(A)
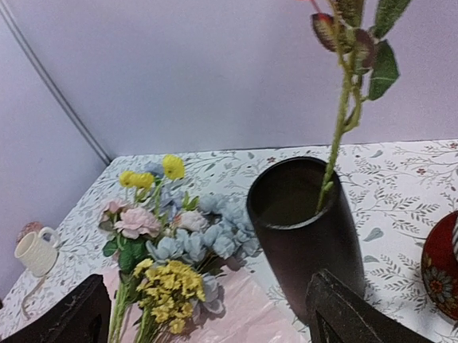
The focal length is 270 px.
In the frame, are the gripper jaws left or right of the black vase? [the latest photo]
Left.
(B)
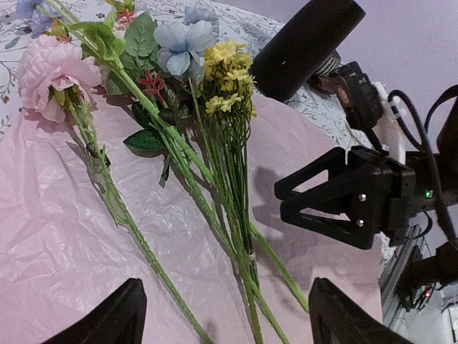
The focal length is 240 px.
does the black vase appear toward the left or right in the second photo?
Right.
